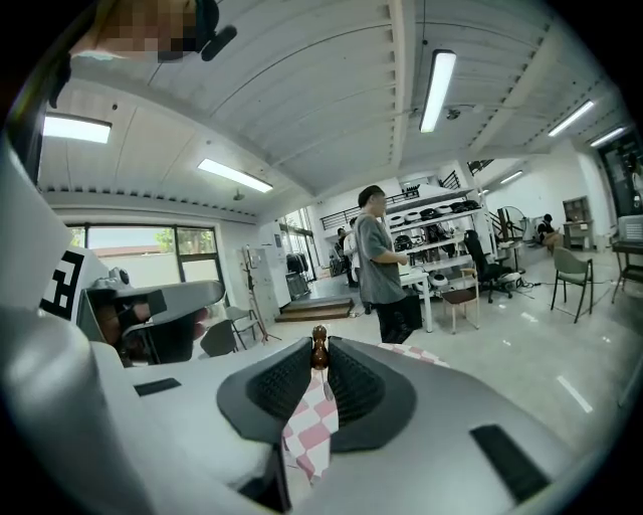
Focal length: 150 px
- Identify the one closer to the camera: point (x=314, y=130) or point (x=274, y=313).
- point (x=314, y=130)
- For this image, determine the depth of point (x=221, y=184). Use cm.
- 214 cm
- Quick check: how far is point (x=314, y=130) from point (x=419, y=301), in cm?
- 255 cm
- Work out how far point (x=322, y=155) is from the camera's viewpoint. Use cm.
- 221 cm
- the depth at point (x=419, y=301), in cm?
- 162 cm
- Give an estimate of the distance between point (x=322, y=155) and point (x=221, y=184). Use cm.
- 177 cm
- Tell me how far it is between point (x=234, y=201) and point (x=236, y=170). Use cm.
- 155 cm
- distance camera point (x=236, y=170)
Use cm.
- 154 cm
